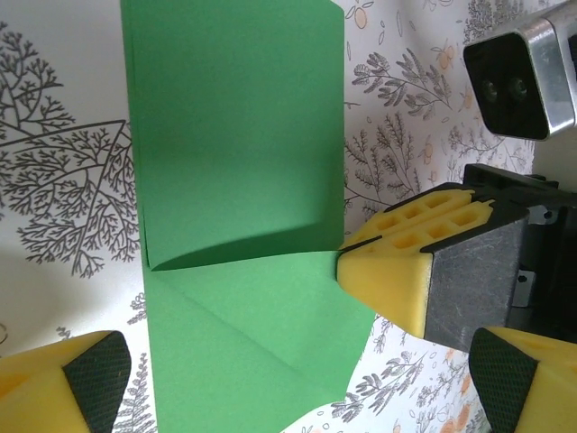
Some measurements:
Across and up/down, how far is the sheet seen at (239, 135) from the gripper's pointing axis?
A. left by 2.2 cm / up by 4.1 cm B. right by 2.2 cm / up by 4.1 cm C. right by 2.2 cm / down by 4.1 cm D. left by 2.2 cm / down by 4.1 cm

A

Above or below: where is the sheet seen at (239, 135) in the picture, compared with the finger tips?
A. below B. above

B

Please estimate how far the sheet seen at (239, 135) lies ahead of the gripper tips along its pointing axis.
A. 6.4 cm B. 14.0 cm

A

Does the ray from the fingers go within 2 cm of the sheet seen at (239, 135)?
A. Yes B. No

B

